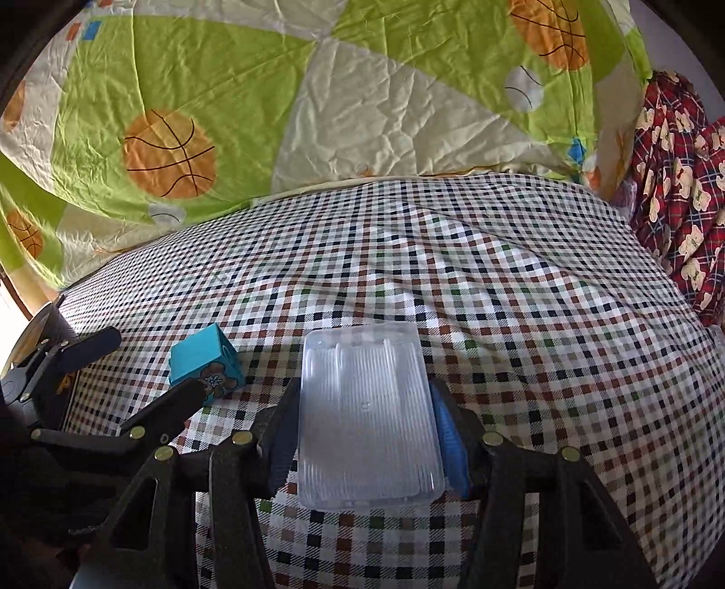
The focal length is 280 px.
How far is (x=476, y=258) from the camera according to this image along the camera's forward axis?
0.21m

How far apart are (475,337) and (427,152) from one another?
0.864ft

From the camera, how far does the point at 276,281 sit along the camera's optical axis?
0.727 ft

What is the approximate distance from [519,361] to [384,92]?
31.1cm

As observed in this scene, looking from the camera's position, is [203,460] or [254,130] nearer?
[203,460]

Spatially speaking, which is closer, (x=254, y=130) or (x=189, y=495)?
(x=189, y=495)

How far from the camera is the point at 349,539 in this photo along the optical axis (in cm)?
9.2

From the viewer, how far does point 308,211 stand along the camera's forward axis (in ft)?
1.03

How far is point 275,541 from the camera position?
0.09 m

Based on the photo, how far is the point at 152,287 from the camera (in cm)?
26.6

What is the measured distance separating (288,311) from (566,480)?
0.19 m

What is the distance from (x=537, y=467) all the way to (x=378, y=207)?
283mm

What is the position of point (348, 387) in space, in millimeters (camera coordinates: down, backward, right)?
(30, -110, -7)

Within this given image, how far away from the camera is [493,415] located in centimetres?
12.1

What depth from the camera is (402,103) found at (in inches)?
10.23

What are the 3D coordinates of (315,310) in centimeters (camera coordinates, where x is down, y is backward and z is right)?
(-0.1, -19.0, -3.5)

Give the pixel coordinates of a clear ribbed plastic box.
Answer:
[369, 417]

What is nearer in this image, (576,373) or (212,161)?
(576,373)
